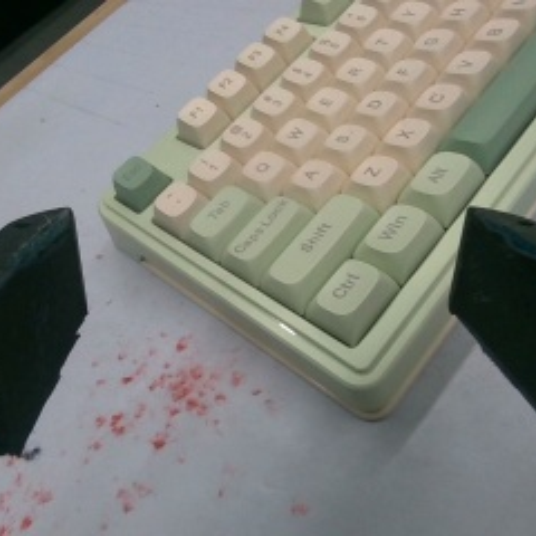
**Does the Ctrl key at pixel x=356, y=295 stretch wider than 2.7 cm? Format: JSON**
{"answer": false}

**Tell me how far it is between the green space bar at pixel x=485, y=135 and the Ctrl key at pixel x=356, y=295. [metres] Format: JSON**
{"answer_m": 0.068}

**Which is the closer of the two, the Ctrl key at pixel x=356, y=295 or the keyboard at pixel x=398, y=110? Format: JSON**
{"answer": "Ctrl key"}

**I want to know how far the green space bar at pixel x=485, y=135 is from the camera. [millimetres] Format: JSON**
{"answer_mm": 150}

